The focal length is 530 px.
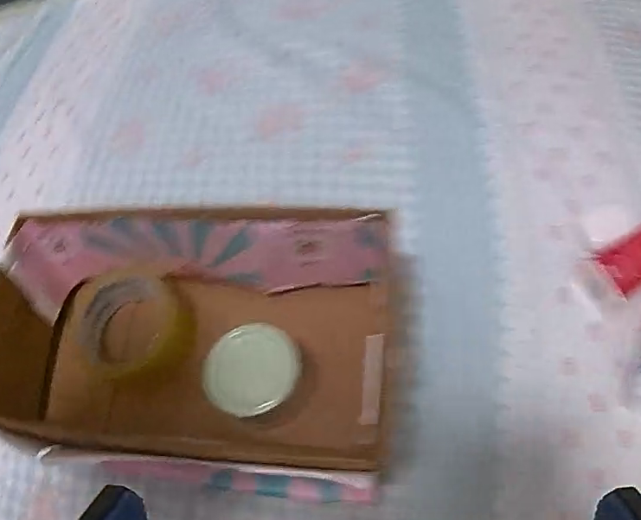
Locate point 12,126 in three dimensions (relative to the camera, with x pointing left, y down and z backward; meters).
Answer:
(0.415, -0.193, -0.614)

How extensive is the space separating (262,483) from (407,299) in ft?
0.591

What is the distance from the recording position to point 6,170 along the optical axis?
573 millimetres

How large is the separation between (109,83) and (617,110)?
59.1 cm

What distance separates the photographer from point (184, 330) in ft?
1.342

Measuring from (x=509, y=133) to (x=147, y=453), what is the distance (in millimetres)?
419

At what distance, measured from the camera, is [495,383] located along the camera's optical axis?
0.369m

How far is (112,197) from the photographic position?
1.691ft

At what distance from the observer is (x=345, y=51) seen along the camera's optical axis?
56.4 cm

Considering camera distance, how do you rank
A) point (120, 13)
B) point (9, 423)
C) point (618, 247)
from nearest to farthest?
1. point (9, 423)
2. point (618, 247)
3. point (120, 13)

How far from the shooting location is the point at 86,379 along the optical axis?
0.415 metres

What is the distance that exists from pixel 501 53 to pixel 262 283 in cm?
36.8

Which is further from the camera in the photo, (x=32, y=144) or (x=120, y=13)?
(x=120, y=13)

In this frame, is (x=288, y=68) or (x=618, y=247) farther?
(x=288, y=68)

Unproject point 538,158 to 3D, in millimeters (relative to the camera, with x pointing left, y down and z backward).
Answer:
(-201, -100, -462)

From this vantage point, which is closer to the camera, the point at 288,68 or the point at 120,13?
the point at 288,68

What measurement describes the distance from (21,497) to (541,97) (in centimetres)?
62.5

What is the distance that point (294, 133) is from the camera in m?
0.515

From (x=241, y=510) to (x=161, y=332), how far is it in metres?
0.148

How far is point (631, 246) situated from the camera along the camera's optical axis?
36.7 centimetres

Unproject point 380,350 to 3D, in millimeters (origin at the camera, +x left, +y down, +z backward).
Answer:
(-35, 53, -305)

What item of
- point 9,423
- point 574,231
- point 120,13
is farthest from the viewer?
point 120,13

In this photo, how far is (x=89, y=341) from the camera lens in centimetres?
41.9
